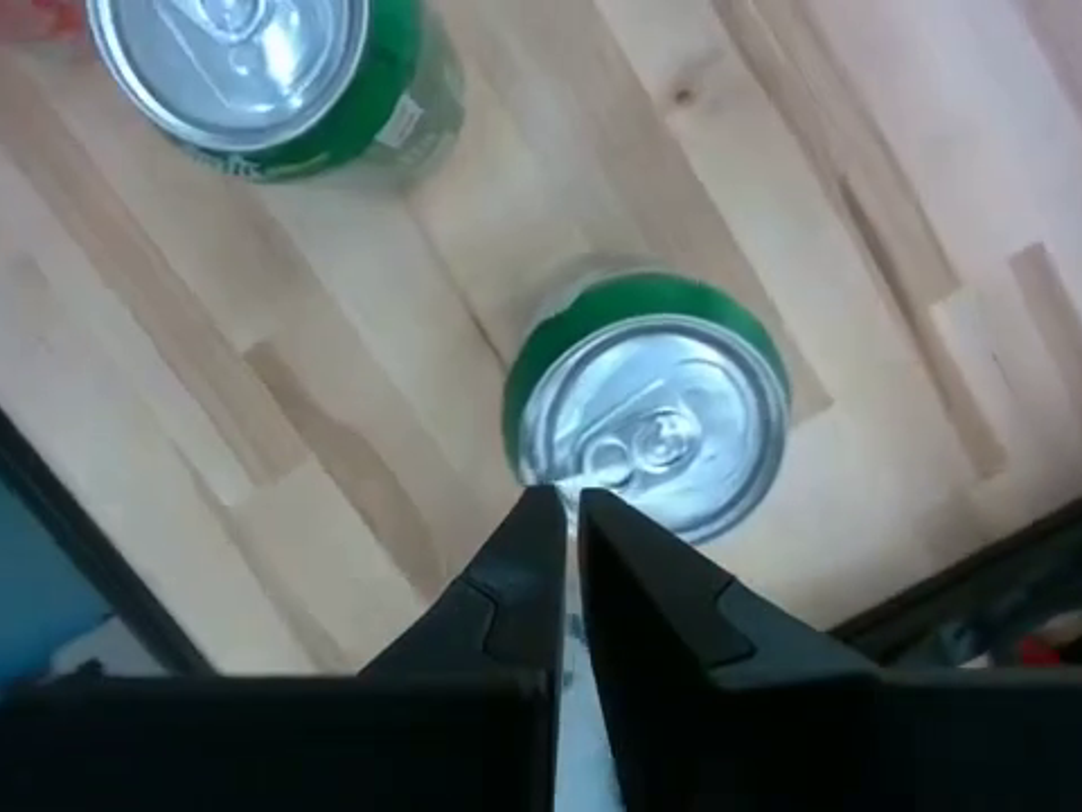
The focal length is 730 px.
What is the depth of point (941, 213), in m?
0.251
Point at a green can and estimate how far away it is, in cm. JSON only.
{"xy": [652, 427], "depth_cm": 15.0}
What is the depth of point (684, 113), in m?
0.249
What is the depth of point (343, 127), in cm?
14.8
